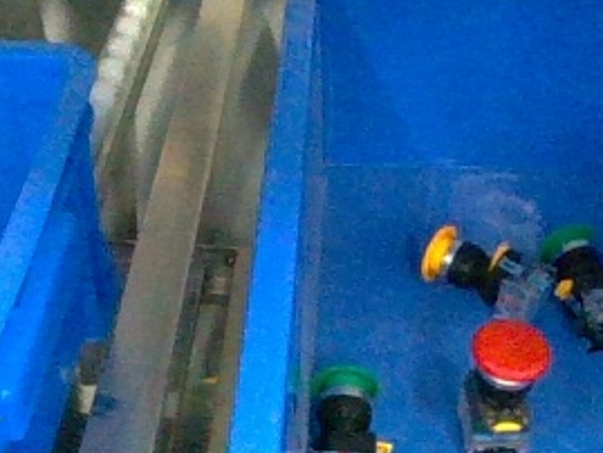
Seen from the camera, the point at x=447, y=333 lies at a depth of 568 mm.
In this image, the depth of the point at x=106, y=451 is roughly 409 mm.
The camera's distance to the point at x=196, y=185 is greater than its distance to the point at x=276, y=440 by 260 mm.
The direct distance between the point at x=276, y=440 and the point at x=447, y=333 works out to 281 mm.
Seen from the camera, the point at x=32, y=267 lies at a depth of 385 mm.
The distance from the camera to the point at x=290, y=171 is 423 mm.
